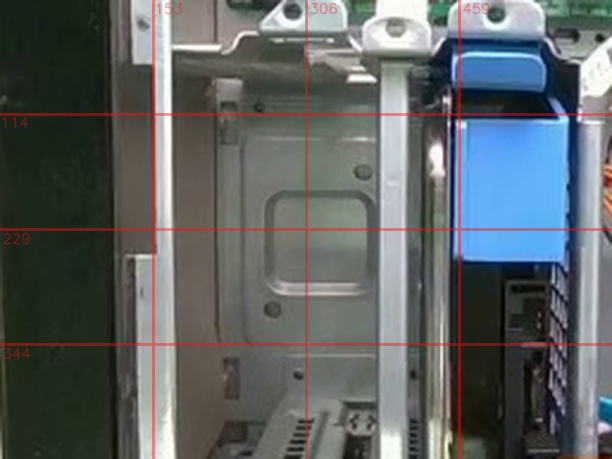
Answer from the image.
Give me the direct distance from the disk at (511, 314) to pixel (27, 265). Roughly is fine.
about 8 centimeters
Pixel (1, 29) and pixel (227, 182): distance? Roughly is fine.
about 18 centimeters
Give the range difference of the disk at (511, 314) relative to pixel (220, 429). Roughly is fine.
about -14 centimeters
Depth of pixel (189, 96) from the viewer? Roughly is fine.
about 28 centimeters
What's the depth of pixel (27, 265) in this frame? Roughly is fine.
about 16 centimeters
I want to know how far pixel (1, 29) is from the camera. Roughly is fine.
about 16 centimeters
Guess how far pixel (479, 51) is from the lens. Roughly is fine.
about 16 centimeters
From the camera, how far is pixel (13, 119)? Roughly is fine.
about 16 centimeters
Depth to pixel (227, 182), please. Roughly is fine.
about 33 centimeters
